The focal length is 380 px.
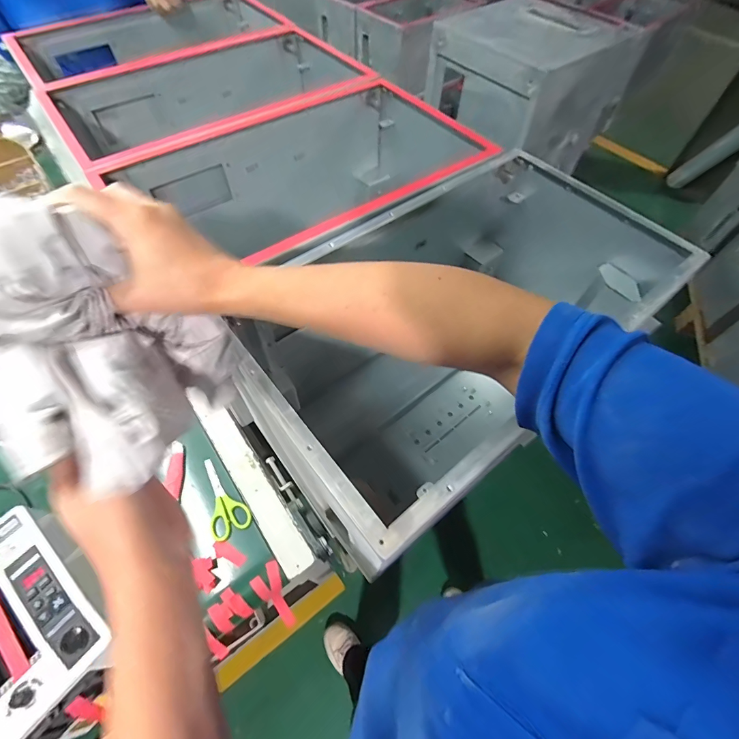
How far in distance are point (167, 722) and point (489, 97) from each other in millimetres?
1105

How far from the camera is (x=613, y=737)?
6.76 inches

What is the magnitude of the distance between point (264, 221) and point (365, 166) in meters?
0.25

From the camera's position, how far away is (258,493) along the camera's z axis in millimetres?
594

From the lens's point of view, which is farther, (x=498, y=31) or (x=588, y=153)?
(x=588, y=153)

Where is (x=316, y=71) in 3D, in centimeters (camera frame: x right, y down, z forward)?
(-12.0, -67.5, 86.3)

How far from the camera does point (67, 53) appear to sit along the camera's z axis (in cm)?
87.2

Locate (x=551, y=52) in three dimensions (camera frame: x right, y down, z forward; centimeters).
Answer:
(38.6, -67.2, 80.5)

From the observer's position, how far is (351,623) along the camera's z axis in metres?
1.13

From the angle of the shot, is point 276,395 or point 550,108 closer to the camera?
point 276,395

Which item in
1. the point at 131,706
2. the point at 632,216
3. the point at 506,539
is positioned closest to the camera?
the point at 131,706

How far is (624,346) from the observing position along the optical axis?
0.700ft

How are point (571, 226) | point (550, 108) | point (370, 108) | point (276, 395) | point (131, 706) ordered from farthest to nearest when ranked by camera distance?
point (550, 108), point (370, 108), point (571, 226), point (276, 395), point (131, 706)

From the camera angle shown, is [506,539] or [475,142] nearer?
[475,142]

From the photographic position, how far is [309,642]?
4.218ft

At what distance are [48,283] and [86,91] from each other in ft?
2.48

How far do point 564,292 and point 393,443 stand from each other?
0.41m

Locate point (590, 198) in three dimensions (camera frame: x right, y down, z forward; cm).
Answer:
(31.1, -24.1, 53.5)

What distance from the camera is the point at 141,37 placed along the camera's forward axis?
2.983 ft

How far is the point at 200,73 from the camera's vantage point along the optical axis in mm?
781

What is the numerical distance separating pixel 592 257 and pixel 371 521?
54.8 centimetres

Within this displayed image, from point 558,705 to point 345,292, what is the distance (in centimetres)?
25.3

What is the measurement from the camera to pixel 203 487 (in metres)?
0.60
